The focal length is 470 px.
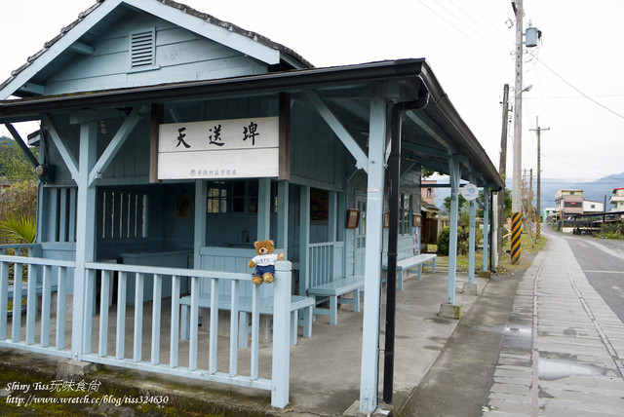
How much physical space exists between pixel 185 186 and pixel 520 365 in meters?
5.99

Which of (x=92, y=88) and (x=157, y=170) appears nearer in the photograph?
(x=157, y=170)

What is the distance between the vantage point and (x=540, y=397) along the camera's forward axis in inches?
169

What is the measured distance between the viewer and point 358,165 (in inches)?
147

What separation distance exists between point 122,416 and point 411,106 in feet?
11.6

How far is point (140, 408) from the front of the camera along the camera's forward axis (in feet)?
13.1

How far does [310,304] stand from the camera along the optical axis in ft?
19.4

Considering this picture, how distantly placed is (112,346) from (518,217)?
46.0 feet

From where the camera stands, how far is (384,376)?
12.7 ft

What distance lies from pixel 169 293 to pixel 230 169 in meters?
5.07

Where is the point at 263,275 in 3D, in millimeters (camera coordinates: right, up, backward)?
(-391, -541, -3803)

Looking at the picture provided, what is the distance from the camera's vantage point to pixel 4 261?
4879 millimetres

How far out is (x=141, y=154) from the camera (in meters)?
6.72

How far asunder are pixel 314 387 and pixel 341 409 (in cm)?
53

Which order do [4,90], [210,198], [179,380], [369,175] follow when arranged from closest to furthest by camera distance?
[369,175] < [179,380] < [4,90] < [210,198]

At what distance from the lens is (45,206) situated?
25.1 feet

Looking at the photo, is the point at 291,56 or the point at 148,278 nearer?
the point at 291,56

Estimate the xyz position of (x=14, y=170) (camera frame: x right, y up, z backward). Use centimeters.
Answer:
(-1224, 154, -1930)

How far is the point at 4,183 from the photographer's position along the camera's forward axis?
2147 centimetres

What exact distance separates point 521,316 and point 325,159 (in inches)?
172

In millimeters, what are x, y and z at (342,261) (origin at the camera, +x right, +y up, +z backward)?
(542, -937, -8281)

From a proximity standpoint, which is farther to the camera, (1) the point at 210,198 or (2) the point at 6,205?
(2) the point at 6,205

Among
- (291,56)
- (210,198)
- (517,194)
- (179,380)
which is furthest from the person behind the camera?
(517,194)
